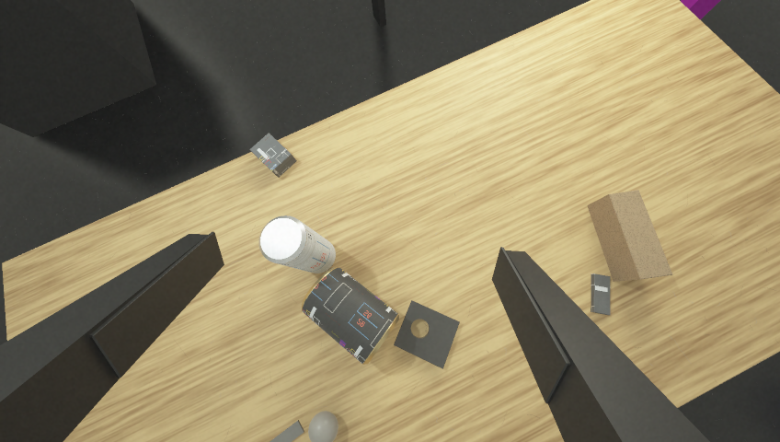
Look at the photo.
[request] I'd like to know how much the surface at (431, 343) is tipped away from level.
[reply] 0 degrees.
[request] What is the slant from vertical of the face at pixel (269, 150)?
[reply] 90 degrees.
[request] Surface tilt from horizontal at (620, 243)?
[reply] 90 degrees.
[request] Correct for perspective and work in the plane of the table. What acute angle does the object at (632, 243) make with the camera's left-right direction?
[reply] 82 degrees.
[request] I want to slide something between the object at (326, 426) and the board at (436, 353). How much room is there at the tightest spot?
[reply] 11 cm.
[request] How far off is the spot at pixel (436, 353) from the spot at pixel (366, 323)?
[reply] 11 cm.
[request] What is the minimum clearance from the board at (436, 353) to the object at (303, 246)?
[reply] 13 cm.
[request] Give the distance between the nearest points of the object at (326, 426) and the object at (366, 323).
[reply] 8 cm.
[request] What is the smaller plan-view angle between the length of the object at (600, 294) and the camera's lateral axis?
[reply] 79 degrees.
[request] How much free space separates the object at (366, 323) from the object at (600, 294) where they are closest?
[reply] 26 cm.
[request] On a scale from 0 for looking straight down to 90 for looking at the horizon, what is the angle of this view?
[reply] 16 degrees.
